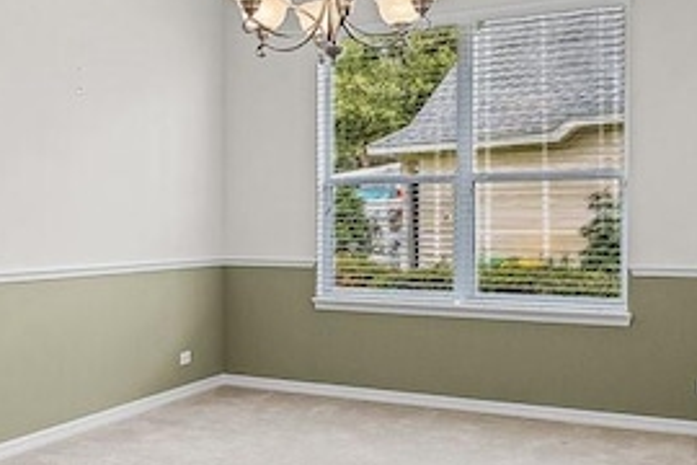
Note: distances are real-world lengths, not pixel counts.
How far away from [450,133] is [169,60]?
1824mm

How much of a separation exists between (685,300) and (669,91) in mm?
1144

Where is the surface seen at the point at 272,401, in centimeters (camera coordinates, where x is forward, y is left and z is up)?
(578, 50, -108)

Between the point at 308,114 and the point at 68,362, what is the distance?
93.2 inches

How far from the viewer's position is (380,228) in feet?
19.6

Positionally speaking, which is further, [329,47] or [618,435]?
[618,435]

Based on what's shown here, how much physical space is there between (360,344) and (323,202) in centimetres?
96

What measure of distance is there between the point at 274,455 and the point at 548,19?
3.01 m

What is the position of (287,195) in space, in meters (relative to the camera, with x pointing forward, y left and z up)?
(6.18, 0.43, 0.26)

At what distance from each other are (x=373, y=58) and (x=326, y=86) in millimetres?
353

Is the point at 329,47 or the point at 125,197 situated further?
the point at 125,197

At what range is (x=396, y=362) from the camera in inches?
232

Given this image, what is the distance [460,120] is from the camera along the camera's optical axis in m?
5.76

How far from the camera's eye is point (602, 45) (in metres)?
5.48

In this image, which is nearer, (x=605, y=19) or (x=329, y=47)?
(x=329, y=47)

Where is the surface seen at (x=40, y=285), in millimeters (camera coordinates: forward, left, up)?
(4496, 1595, -275)

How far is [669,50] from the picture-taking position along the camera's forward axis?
5.32m

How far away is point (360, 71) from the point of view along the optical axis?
6.02m

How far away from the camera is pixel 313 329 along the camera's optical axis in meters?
6.10

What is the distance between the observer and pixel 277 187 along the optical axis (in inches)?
244

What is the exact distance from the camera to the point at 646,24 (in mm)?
5357
